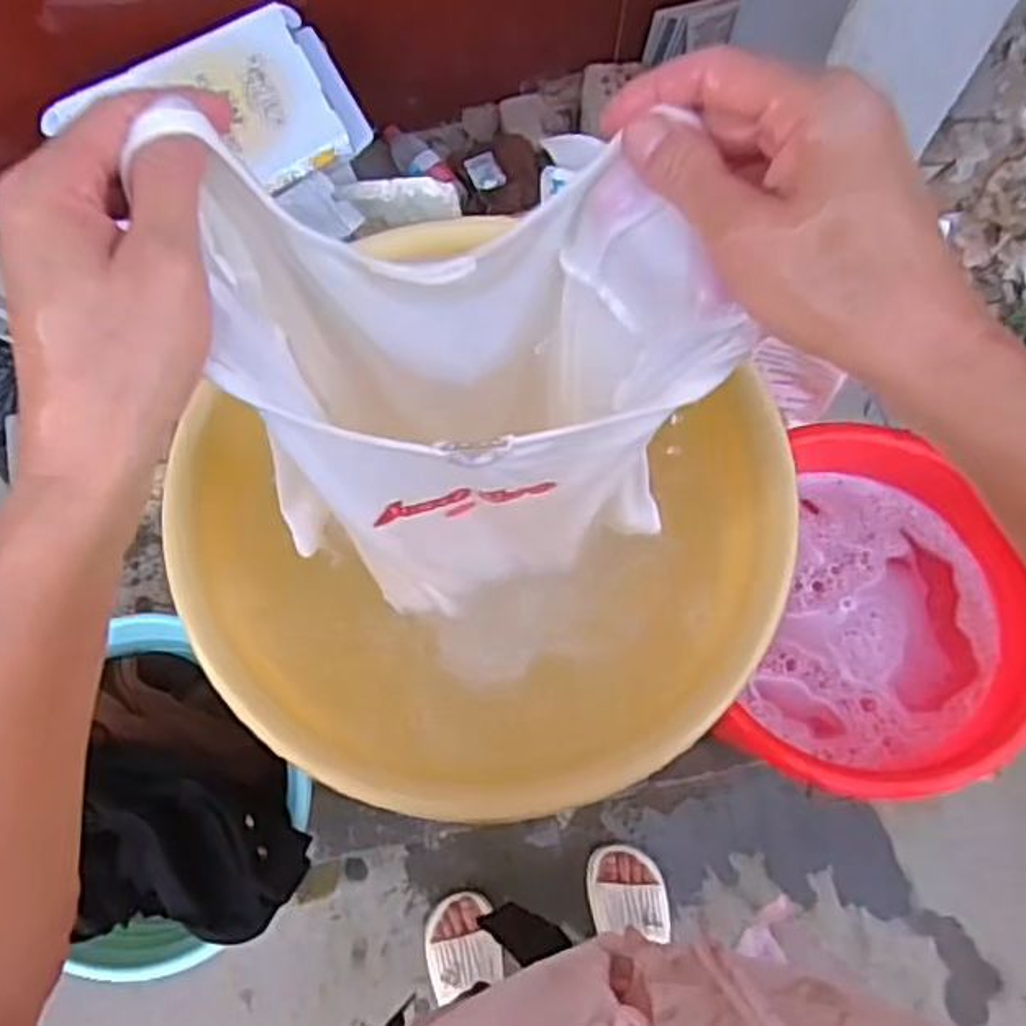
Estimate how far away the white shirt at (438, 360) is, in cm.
46.7
